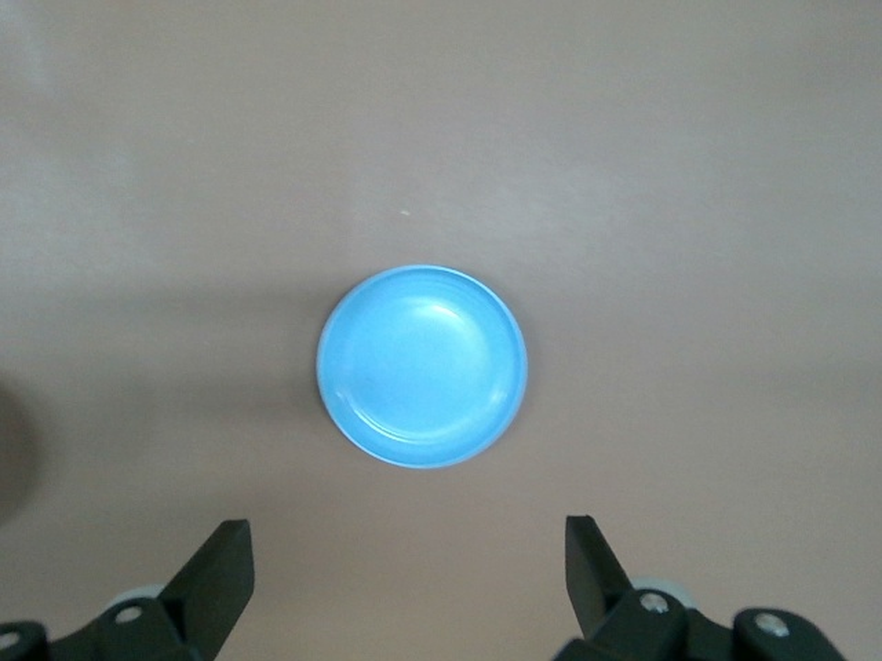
The forward distance from the fingertips along the gripper's pointing direction to the blue plate at (421, 365) is 36.2 centimeters.
